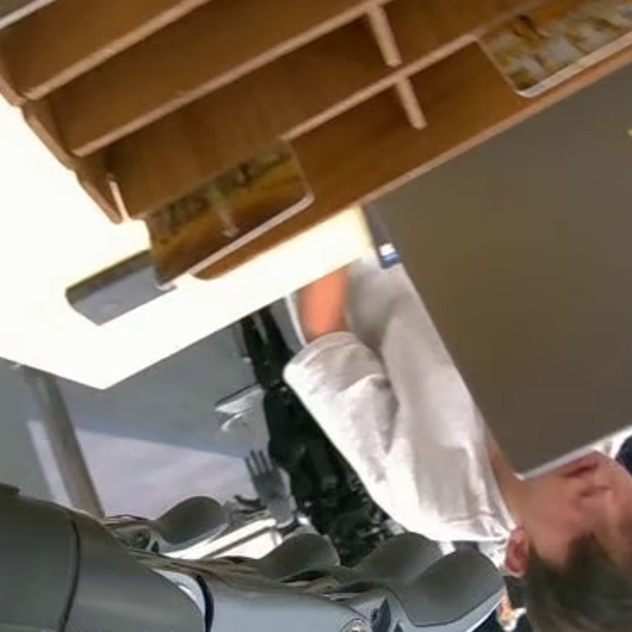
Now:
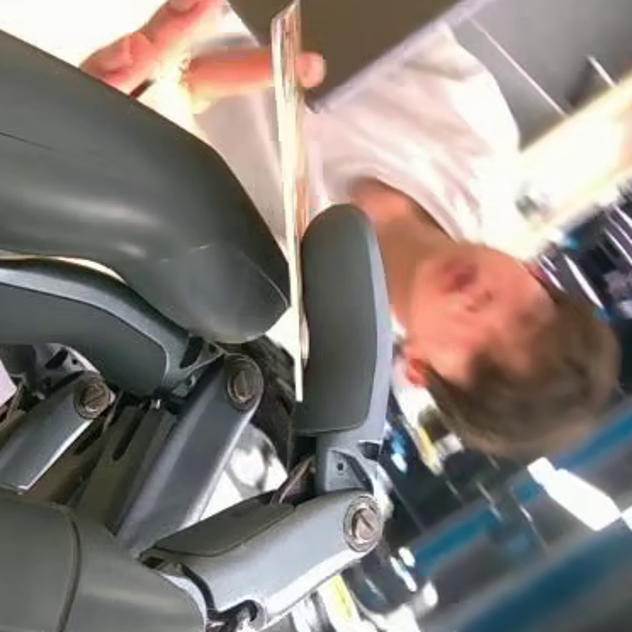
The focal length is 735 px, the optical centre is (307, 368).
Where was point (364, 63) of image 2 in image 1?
[567, 448]
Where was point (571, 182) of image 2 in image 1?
out of view
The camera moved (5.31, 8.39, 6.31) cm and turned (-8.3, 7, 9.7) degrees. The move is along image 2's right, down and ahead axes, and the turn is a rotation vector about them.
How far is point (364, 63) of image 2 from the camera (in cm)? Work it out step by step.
In image 1: (567, 448)
Lens distortion: small
Without the rotation = (567, 448) rotated by (8.3, -7, -9.7) degrees = (470, 305)
Disparity in y = 305 − 63 = 242 px
Pixels from centre = 305 − 368 = -63 px
Depth = (focal length × move down − pixels from centre × move ahead) / disparity = (735 × 8.39 − (-63) × 6.31) / 242 = (6166.65 − (-397.53)) / 242 = 6564.18 / 242 = 27.1 cm
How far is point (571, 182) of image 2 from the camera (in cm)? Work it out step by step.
In image 1: out of view, so can't triangulate
Depth ≈ 274.4 cm
